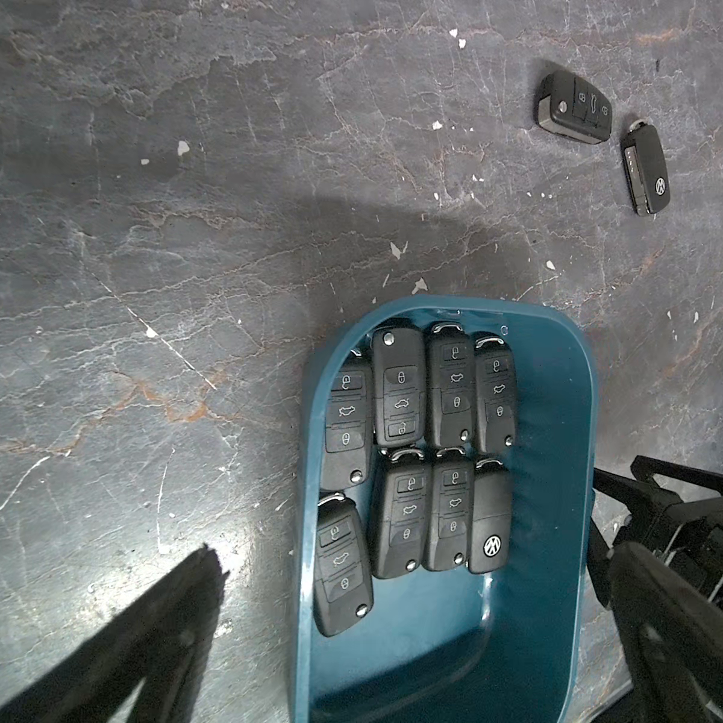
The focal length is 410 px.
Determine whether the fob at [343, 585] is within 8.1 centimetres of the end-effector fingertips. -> no
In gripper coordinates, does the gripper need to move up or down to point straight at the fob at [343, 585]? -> down
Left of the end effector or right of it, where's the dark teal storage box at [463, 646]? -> right
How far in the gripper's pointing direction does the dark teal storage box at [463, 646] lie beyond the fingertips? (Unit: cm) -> 9.7 centimetres
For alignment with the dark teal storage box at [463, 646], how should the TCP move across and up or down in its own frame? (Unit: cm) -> 3.2 centimetres right; 20.5 centimetres down
